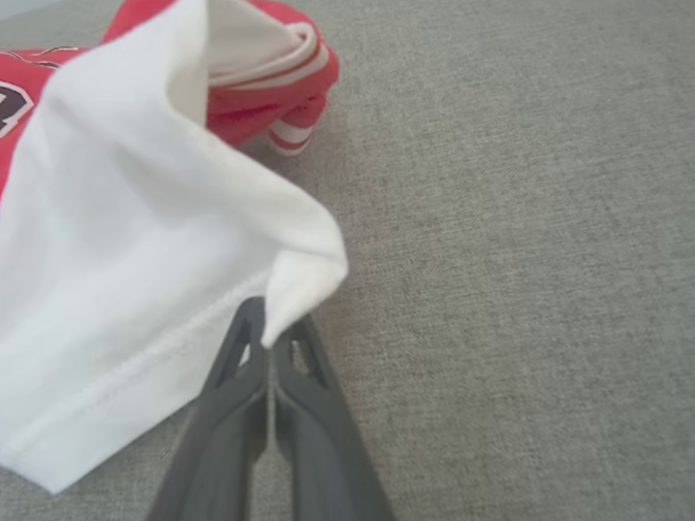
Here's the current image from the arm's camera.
Q: How much farther from the viewer is the spot at (690, 26) than the spot at (424, 330)? Answer in cm. Leave out the unit.
A: 6.1
Q: Which is at a greater distance from the camera, the spot at (598, 257) or the spot at (83, 454)?
A: spot at (598, 257)
Q: how far apart the spot at (508, 255) and the spot at (108, 323)
Answer in cm. Leave out the unit.
A: 10.5
